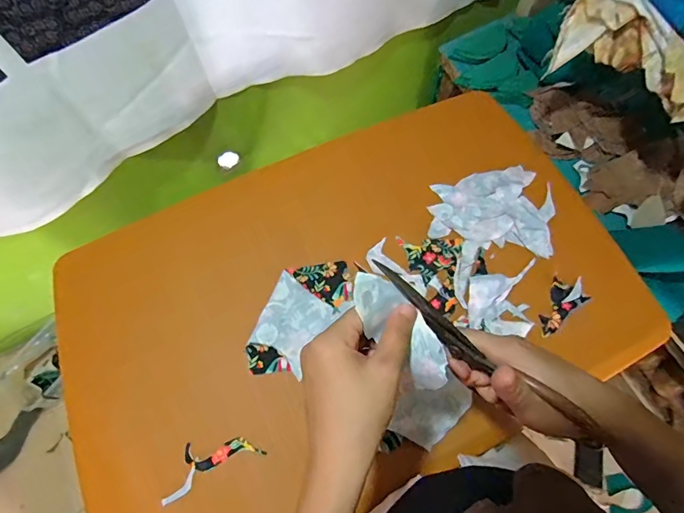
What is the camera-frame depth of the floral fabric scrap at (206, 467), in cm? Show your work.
Edges: (161, 505), (266, 451)
True span parallel to the image plane ≈ 14.0 cm
Span in pixels = sqrt((266 - 161)^2 + (505 - 451)^2) = 118 px
Focal length ≈ 420 px
Depth = focal length * true span / span in pixels = 420 * 14.0 / 118 = 49.8 cm
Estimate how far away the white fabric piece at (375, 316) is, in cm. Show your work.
Edges: (354, 280), (447, 382)
True span parallel to the image plane ≈ 9.5 cm
Span in pixels = sqrt((447 - 354)^2 + (382 - 280)^2) = 138 px
Depth = focal length * true span / span in pixels = 420 * 9.5 / 138 = 28.9 cm
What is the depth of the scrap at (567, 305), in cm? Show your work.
Edges: (538, 318), (581, 278)
True span parallel to the image plane ≈ 7.8 cm
Span in pixels = sqrt((581 - 538)^2 + (318 - 278)^2) = 59 px
Depth = focal length * true span / span in pixels = 420 * 7.8 / 59 = 55.5 cm
